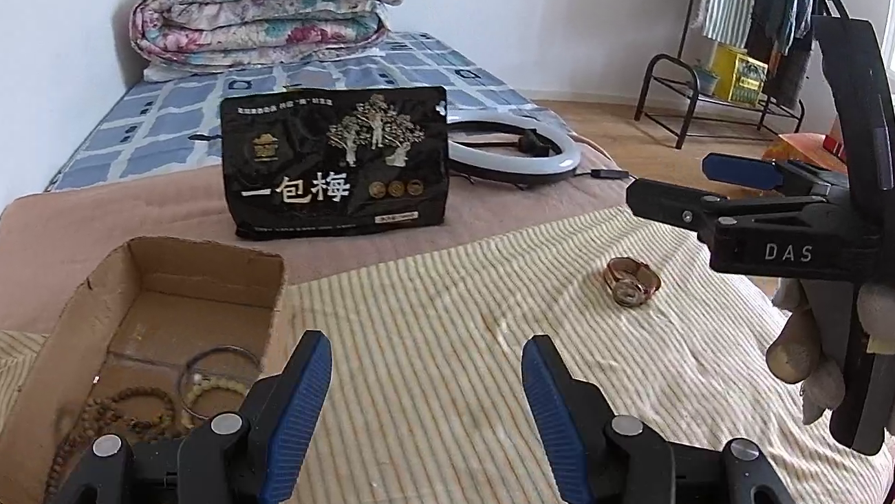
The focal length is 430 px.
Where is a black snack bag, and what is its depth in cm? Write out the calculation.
Location: (336, 164)
Edges: (222, 167), (449, 155)
Span in the image = √((449 - 222)² + (167 - 155)²) = 227 px
Real span ≈ 23.6 cm
Depth = focal length · real span / span in the image = 430 · 23.6 / 227 = 44.7 cm
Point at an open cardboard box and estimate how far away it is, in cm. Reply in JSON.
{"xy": [78, 323], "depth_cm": 24.9}
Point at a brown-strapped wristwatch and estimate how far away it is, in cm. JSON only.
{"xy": [632, 281], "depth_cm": 38.7}
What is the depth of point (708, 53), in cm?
172.5
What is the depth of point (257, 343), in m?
0.318
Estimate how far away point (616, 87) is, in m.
2.038
